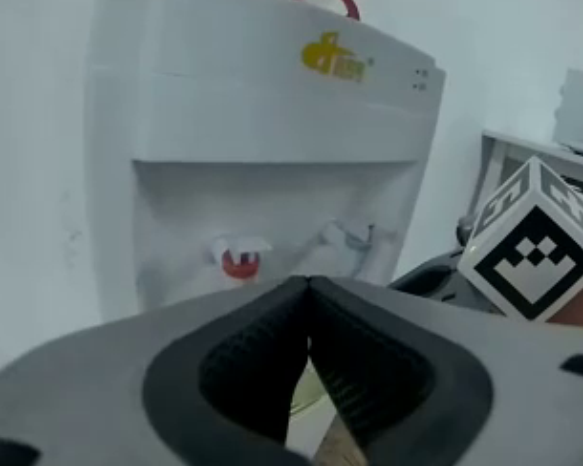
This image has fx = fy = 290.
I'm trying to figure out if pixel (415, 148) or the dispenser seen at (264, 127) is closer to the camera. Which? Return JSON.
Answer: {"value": "dispenser seen at (264, 127)"}
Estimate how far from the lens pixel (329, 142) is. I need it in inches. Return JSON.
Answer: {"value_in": 8.0}
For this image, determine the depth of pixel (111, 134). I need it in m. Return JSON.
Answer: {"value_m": 0.144}
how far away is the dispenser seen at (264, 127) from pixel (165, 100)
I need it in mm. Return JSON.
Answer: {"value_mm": 63}
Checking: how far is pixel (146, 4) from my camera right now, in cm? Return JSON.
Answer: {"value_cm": 11.0}
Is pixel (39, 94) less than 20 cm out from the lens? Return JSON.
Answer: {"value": false}
